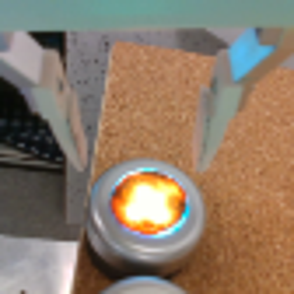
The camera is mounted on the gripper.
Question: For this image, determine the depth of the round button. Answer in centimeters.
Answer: 20.1

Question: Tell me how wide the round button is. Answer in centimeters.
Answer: 6.4

